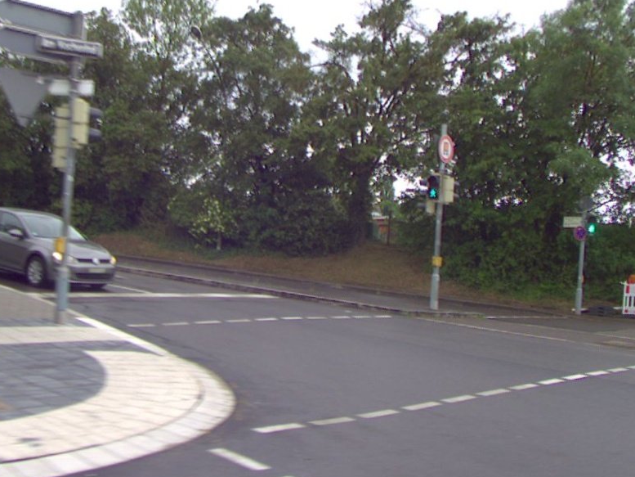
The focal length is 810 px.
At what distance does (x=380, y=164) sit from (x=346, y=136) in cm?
400

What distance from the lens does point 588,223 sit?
2598cm

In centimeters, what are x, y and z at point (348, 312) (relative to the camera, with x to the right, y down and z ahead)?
(56, 141, 1619)

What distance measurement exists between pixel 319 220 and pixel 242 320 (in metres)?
19.2

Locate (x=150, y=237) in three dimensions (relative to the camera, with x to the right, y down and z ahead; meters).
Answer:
(-7.23, -0.05, 34.41)

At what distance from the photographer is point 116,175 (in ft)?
113

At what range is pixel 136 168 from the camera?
3477 cm

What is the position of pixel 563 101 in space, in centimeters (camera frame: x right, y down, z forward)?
(745, -406, 2689)

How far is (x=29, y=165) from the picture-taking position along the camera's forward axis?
36.4 meters

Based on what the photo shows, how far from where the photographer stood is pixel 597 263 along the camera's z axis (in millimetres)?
28606

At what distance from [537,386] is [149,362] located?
436 centimetres

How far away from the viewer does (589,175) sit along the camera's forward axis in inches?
999

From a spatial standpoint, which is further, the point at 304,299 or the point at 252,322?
the point at 304,299

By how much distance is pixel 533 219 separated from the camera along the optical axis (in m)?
28.3

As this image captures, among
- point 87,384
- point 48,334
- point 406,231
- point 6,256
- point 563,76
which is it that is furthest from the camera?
point 406,231

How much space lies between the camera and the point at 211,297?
16.8 metres

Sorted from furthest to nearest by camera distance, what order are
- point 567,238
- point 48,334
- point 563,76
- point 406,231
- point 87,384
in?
point 406,231 → point 567,238 → point 563,76 → point 48,334 → point 87,384

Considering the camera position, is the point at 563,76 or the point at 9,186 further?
the point at 9,186

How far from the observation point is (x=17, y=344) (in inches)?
345

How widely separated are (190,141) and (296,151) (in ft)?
19.1

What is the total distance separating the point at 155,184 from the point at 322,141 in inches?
375

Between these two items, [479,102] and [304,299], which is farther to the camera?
[479,102]

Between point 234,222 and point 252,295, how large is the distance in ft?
50.3
